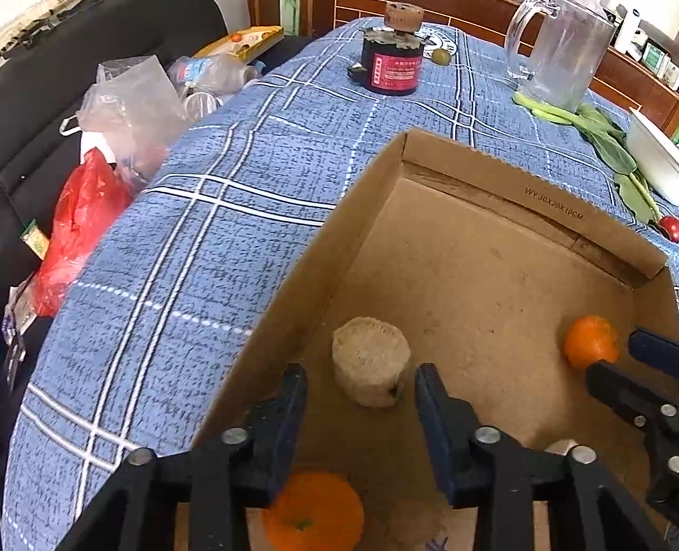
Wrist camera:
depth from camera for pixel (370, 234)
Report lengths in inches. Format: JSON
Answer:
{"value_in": 7.1}
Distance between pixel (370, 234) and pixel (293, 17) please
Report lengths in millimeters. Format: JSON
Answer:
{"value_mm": 1327}
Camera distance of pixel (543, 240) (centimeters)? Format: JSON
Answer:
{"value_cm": 18.4}
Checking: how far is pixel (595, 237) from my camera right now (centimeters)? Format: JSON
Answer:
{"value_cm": 16.1}
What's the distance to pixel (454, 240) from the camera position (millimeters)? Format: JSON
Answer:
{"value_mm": 180}
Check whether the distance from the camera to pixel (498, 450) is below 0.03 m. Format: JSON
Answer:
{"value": false}
